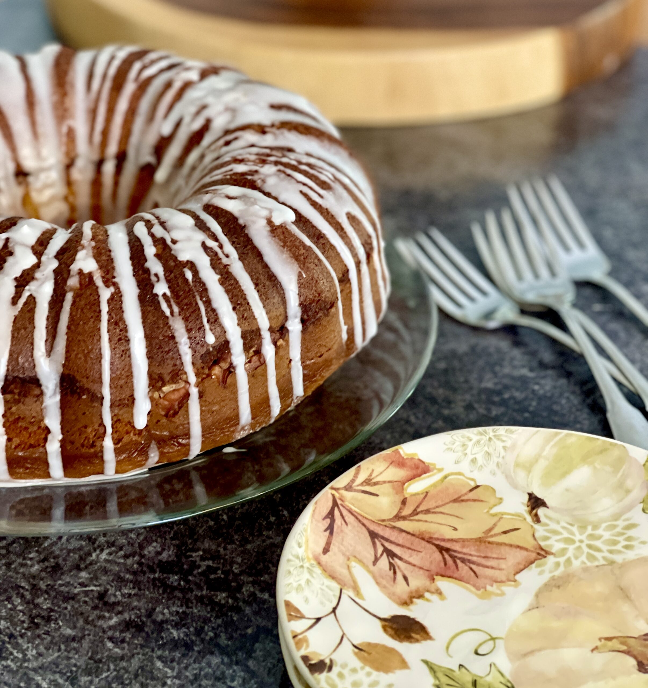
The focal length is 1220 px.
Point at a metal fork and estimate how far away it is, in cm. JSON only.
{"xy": [475, 291], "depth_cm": 59.0}
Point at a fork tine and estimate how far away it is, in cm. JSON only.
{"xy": [545, 232], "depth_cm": 61.8}
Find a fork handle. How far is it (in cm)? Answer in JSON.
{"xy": [567, 343], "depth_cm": 55.4}
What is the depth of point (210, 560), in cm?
45.5
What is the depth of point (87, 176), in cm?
55.7
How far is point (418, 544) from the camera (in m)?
0.432
